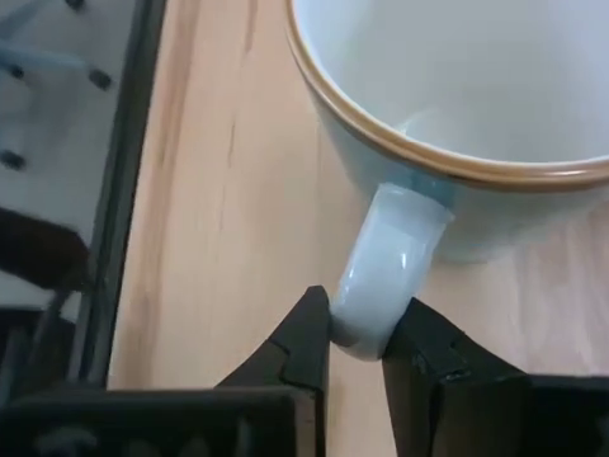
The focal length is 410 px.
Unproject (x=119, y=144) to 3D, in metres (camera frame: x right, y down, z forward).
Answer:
(-0.101, -0.046, 0.226)

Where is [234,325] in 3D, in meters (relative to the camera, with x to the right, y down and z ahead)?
(-0.032, 0.044, 0.185)

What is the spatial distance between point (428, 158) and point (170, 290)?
0.512ft

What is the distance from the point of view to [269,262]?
0.625 feet

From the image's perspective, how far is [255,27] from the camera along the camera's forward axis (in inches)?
9.05

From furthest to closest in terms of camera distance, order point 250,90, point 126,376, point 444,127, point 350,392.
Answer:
point 250,90 → point 126,376 → point 350,392 → point 444,127

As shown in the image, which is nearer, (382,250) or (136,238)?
(382,250)

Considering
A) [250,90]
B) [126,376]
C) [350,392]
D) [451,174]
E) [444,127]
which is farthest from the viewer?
[250,90]

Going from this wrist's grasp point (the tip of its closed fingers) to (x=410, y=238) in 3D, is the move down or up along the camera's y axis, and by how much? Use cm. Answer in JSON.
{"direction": "up", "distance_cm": 1.7}

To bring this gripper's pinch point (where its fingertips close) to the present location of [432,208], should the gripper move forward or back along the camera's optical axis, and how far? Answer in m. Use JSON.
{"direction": "back", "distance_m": 0.027}

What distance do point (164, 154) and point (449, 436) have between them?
199 mm

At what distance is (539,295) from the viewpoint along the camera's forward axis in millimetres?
165

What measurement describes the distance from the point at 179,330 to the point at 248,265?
0.043 metres

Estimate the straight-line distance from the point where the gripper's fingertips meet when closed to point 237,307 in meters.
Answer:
0.090

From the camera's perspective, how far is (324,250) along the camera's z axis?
0.613 feet

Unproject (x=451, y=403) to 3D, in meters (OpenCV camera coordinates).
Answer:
(0.020, 0.024, 0.056)

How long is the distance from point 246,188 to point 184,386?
0.315 ft

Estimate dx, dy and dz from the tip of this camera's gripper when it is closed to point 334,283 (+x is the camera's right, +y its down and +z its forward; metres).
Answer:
(0.002, 0.005, 0.073)

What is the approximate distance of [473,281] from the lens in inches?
6.73

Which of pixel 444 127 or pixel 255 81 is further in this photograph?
pixel 255 81

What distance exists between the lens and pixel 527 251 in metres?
0.170

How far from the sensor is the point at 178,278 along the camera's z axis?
197 mm

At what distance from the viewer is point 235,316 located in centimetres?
18.6

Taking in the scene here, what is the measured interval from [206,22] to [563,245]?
21.9 centimetres

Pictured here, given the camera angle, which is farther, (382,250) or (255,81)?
(255,81)

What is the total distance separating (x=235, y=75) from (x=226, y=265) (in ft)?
0.344

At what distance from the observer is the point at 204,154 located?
21.3 cm
